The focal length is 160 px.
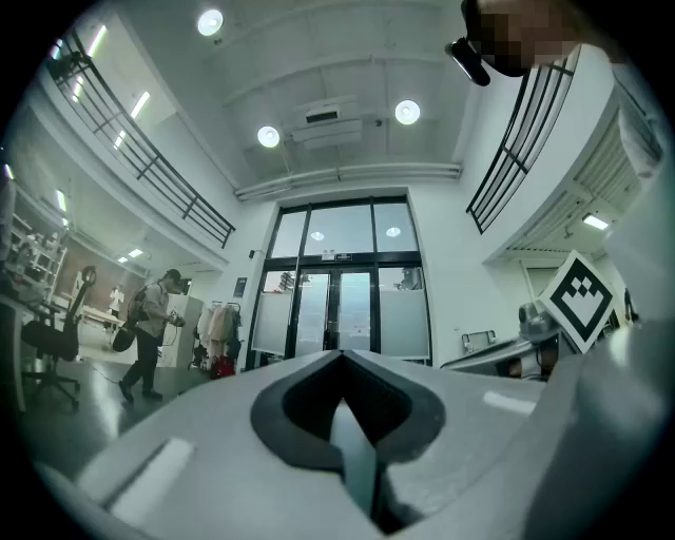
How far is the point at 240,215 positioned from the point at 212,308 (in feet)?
9.098

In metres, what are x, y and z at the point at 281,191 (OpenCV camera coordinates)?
(-1.492, -2.060, 3.754)

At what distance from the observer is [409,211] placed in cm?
342.7

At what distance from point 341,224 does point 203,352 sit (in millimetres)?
3998

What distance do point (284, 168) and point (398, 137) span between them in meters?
3.275

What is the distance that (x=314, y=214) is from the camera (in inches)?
154.27

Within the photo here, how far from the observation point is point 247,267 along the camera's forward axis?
10.586 feet

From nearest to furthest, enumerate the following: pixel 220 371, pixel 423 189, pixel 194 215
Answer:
pixel 220 371 → pixel 194 215 → pixel 423 189

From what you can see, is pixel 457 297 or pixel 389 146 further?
pixel 389 146

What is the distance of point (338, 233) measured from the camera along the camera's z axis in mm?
3537

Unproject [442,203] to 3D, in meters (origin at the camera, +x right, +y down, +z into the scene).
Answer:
(2.304, -1.501, 3.010)

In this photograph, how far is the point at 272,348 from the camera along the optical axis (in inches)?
109.18

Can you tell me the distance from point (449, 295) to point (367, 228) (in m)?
2.142

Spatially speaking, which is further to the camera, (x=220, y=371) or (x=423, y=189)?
(x=423, y=189)

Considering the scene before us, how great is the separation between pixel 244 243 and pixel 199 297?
5.874 ft

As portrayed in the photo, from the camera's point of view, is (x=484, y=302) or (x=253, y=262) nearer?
(x=484, y=302)

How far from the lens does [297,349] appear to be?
8.775 ft

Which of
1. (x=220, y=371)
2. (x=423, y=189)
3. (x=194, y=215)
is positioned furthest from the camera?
(x=423, y=189)

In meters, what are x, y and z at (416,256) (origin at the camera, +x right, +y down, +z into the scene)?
(1.497, -0.265, 2.889)

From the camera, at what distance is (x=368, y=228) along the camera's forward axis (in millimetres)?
3445

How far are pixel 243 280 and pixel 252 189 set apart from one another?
256.3 cm

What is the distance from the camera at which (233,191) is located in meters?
3.826

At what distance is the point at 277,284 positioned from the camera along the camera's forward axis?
330.8 centimetres
